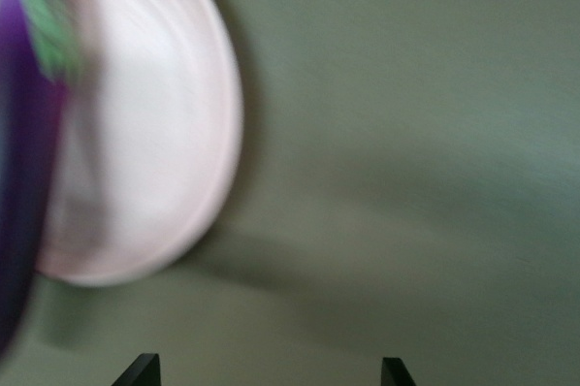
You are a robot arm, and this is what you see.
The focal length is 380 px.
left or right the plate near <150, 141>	left
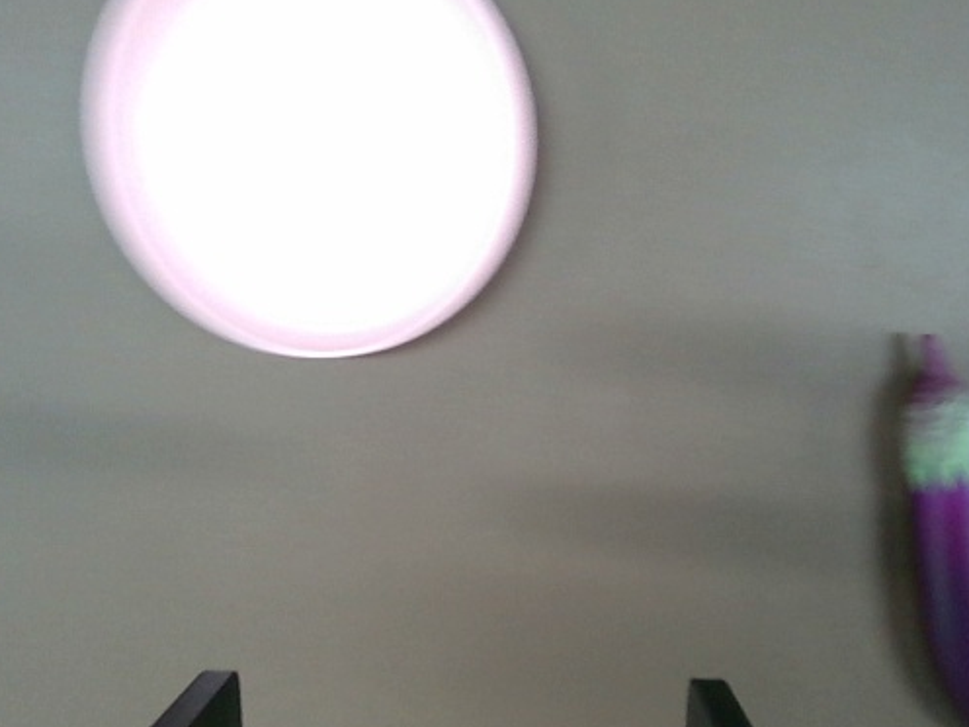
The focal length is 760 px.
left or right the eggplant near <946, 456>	right
